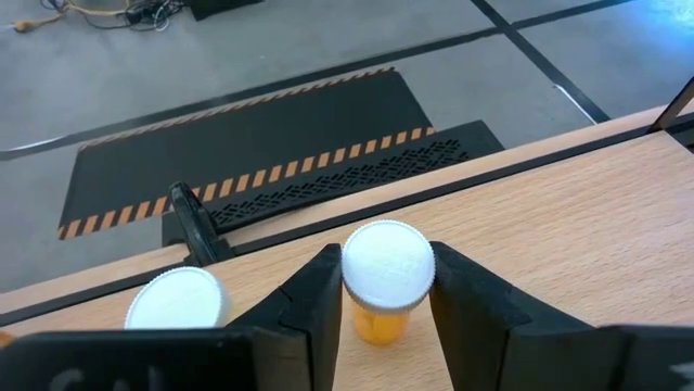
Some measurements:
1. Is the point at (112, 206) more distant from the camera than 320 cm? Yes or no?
no
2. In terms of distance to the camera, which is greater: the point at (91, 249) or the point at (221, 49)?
point at (221, 49)
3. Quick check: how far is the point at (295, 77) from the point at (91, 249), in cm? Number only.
116
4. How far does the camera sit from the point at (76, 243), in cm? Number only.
130
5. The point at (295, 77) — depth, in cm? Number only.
178
